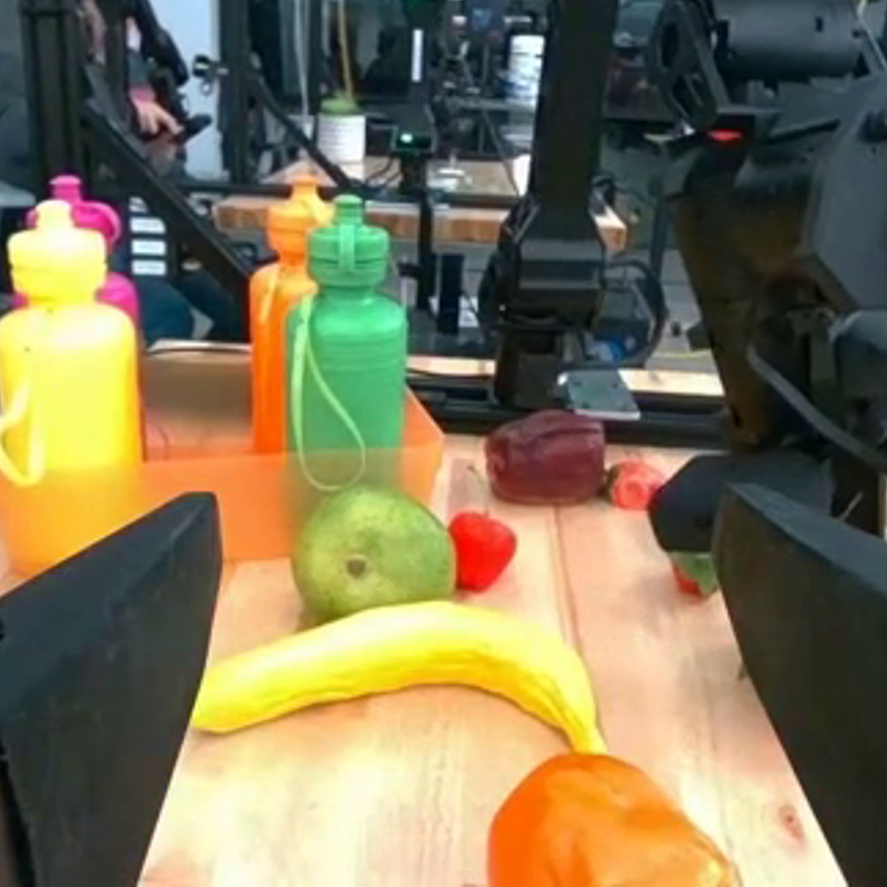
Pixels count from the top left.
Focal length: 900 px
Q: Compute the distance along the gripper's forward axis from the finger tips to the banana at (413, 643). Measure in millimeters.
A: 236
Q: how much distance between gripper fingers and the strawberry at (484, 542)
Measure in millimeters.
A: 388
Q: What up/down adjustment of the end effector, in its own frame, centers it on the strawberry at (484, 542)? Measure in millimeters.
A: down: 197
